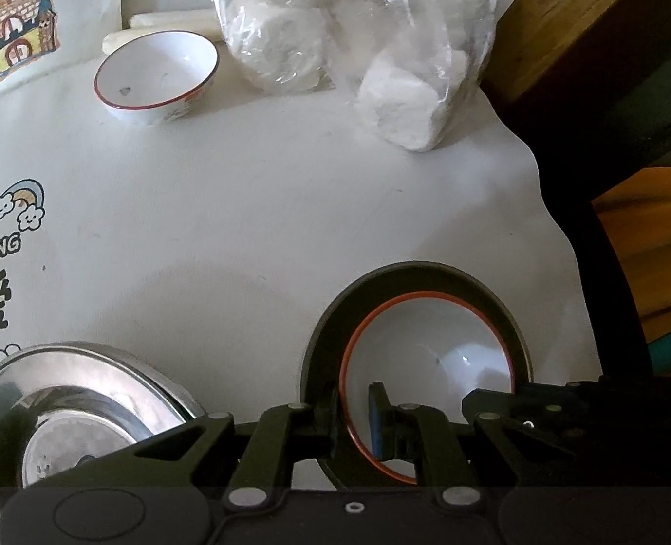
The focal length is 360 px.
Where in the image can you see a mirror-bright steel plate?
[83, 407]

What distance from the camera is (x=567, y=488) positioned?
0.046m

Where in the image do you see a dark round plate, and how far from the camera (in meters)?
[497, 304], 0.177 meters

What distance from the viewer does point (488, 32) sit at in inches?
7.96

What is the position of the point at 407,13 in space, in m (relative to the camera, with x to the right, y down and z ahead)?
(0.040, -0.155, 0.171)

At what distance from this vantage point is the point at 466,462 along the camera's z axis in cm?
6.4

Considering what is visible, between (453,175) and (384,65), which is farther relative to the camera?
(453,175)

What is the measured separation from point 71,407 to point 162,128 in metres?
0.188

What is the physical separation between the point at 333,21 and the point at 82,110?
0.196m

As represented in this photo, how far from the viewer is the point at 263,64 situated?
0.224 metres

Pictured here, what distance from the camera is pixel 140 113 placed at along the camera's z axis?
0.189m

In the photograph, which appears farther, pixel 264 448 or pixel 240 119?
pixel 240 119

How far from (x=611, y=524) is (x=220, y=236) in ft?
0.703

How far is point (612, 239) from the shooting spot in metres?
0.433

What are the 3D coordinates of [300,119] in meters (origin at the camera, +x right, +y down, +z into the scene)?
(-0.027, -0.114, 0.251)

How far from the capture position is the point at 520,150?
302mm

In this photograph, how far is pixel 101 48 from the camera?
218mm

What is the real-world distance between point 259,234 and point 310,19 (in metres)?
0.150

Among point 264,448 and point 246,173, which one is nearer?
point 264,448

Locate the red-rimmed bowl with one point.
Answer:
[424, 358]

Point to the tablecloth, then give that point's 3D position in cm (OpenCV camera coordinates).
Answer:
[253,202], at (-5.1, -4.4, 21.8)
